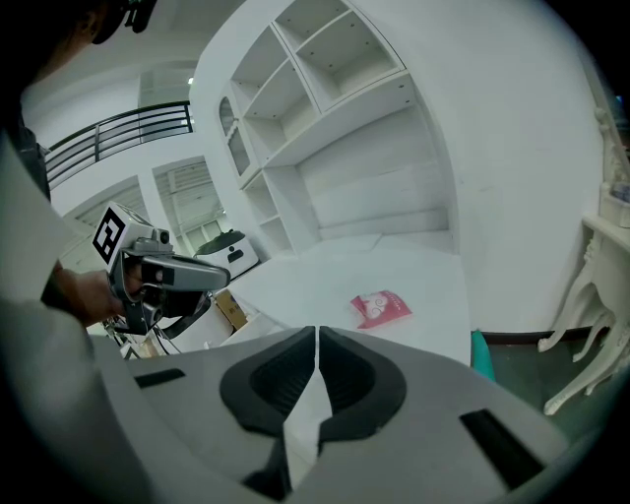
**Give me the range from the camera to point column 283, row 182.**
75 cm.

**Which of the two, point column 263, row 287 or point column 321, row 118, is further from the camera?**
Point column 263, row 287.

**What's the range from the camera to point column 430, row 202?**
50 cm.

